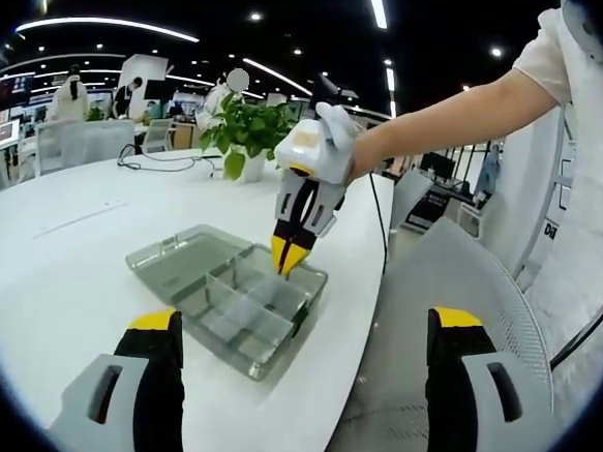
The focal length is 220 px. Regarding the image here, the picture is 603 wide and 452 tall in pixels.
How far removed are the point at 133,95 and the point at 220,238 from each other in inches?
189.20

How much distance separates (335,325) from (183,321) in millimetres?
181

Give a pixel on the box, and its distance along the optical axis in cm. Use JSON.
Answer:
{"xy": [268, 358], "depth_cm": 15.5}

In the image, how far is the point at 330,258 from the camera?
15.96 inches

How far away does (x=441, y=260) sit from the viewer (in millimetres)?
263

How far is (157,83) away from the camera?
238.8 centimetres

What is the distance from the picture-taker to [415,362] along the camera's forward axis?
0.582ft

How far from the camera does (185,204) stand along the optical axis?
47.3 centimetres

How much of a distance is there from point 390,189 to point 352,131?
1.172 m

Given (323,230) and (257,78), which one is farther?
(257,78)

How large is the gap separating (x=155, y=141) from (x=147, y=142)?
5.88 inches

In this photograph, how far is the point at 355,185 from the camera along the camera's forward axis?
3.562 ft

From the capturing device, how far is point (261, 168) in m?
0.748

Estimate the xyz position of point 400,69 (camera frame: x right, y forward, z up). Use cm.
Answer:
(198.9, 319.3, 309.6)

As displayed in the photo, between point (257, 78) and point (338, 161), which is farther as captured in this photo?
point (257, 78)

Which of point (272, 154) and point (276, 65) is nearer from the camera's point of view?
point (272, 154)

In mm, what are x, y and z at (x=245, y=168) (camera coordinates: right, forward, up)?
(-184, 684, 190)

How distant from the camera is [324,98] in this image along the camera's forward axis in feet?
5.749
